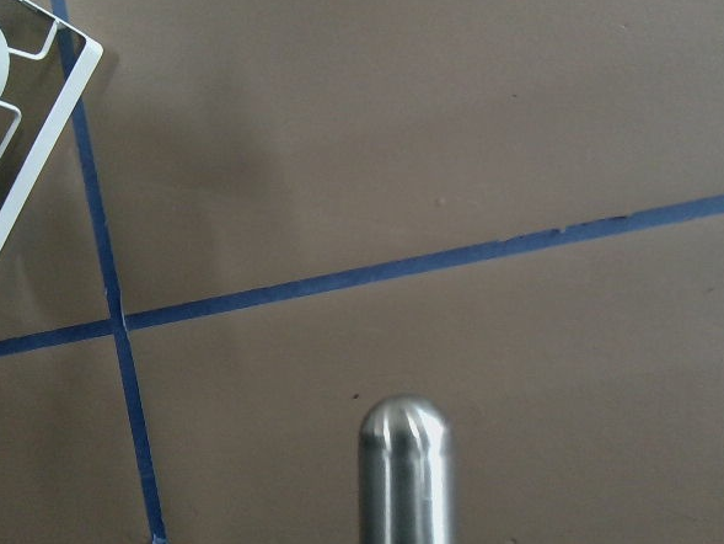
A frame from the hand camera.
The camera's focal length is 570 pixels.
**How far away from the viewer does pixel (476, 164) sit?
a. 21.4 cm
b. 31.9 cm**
b

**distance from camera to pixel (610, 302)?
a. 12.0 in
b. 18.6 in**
a

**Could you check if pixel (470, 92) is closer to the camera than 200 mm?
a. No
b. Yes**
a

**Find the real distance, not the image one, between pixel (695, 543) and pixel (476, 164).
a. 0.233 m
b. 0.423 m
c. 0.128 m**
a

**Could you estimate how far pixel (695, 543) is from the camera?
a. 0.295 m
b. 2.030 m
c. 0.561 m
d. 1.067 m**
a

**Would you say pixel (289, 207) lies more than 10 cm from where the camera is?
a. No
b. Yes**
b

